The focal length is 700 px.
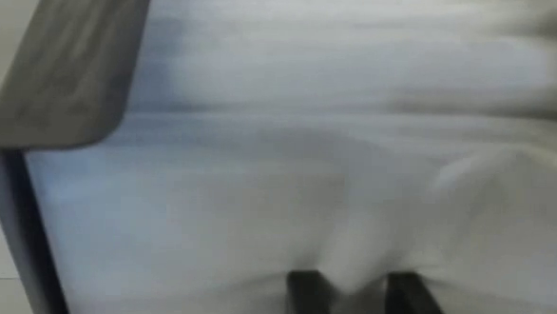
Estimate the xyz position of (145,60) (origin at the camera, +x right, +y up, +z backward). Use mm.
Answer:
(-28, 20, -146)

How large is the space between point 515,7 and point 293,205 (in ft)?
0.220

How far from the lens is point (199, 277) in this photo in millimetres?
155

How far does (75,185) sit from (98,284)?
0.029m

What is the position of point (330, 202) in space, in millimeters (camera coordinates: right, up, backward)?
(11, -10, -146)

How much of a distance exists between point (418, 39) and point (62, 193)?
0.080 meters

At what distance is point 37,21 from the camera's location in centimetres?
14.1

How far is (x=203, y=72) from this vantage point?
14.3cm

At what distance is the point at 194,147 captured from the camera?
0.441 feet

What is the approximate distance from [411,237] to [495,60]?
0.039m

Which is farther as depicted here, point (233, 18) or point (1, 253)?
point (1, 253)

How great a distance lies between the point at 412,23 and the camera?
0.159 meters

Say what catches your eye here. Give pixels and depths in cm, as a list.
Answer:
- top napkin (189,227): 14.6 cm

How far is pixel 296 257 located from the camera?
0.154 meters

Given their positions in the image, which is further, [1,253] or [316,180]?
[1,253]

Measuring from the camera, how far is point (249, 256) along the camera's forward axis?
6.02 inches

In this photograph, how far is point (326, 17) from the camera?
0.532 feet

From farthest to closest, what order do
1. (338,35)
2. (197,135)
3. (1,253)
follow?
1. (1,253)
2. (338,35)
3. (197,135)
